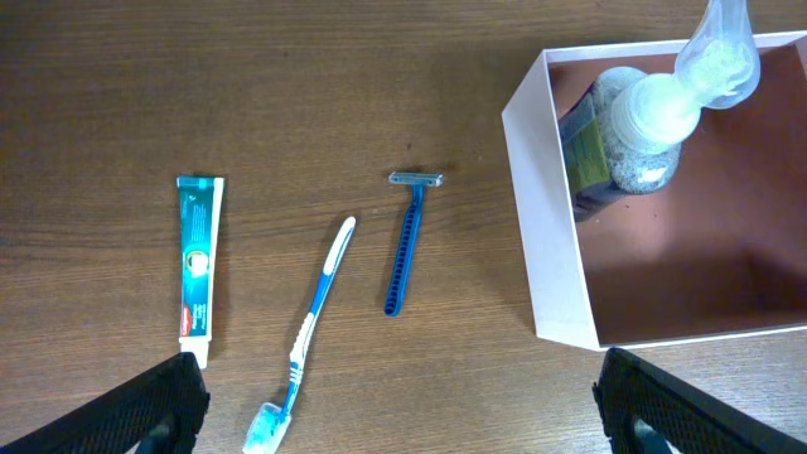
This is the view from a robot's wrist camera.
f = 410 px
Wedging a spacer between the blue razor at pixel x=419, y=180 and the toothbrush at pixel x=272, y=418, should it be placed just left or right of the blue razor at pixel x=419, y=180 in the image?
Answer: left
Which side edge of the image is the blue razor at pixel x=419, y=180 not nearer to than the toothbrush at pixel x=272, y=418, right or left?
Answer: left
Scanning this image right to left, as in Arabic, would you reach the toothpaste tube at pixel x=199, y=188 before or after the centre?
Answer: after
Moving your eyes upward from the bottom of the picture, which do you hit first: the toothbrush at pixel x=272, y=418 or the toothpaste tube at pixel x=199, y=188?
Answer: the toothbrush
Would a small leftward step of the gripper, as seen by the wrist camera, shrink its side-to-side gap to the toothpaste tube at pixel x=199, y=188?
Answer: yes
